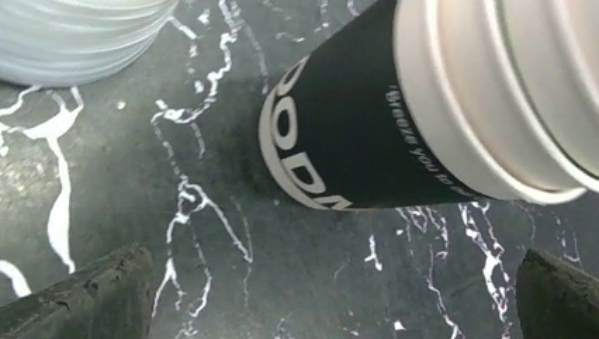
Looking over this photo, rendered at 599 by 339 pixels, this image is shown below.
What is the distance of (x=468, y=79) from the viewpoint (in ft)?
0.489

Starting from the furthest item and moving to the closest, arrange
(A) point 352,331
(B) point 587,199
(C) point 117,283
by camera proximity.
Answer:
(B) point 587,199 > (A) point 352,331 > (C) point 117,283

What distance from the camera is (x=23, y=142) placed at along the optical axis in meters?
0.199

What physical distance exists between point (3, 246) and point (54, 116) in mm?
45

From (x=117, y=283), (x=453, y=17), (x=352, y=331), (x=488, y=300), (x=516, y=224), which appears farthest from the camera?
(x=516, y=224)

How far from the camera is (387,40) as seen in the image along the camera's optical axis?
0.174 meters

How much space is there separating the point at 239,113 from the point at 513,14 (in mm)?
131

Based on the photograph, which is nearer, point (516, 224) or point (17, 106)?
point (17, 106)

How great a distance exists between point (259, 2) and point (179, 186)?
0.090 m

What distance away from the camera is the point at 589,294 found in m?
0.104

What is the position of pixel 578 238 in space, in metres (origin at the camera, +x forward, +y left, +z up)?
(0.368, -0.175, -0.043)

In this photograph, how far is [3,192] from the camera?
0.633ft

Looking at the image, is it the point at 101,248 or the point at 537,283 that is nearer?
the point at 537,283

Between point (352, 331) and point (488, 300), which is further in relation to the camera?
point (488, 300)

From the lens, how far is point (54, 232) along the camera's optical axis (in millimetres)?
199

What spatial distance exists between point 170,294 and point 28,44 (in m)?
0.093

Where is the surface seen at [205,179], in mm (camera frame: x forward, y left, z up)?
(232, 35, -4)

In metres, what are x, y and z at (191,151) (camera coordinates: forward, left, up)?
(0.232, 0.040, 0.007)

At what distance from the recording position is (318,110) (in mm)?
208

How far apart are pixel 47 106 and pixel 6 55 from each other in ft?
0.077

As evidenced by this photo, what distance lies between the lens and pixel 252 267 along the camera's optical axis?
236 mm

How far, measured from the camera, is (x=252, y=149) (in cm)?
24.6

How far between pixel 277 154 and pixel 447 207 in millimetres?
112
